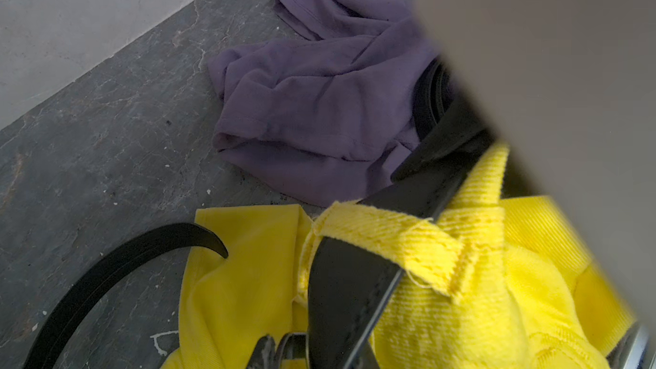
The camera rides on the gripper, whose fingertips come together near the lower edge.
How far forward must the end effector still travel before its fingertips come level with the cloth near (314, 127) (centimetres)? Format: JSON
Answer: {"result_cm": 31.8}
